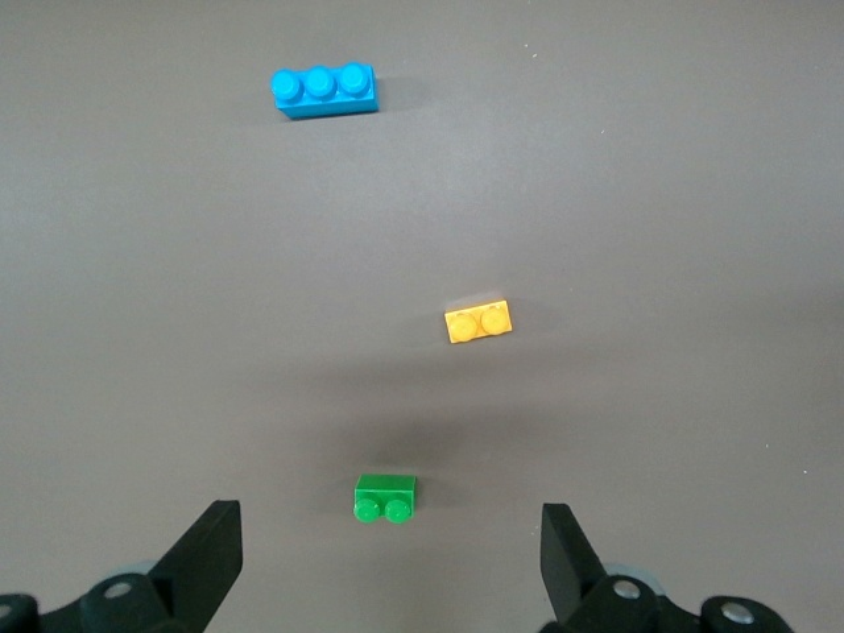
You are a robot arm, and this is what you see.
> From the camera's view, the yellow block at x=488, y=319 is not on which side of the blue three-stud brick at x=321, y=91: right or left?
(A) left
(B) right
A
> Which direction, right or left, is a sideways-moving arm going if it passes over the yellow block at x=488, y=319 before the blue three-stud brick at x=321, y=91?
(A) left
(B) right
A
